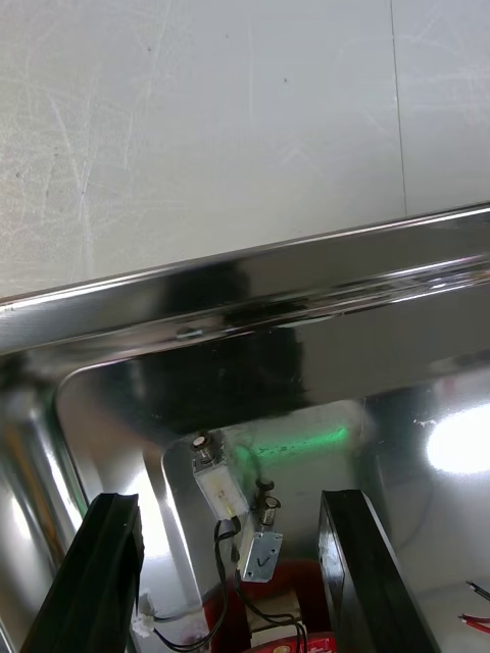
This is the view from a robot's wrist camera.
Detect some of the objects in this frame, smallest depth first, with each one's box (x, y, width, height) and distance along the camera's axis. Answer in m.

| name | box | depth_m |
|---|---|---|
| shiny metal tray | [0, 205, 490, 447] | 0.131 |
| red plastic object | [244, 634, 92, 19] | 0.139 |
| black wire | [234, 570, 73, 83] | 0.154 |

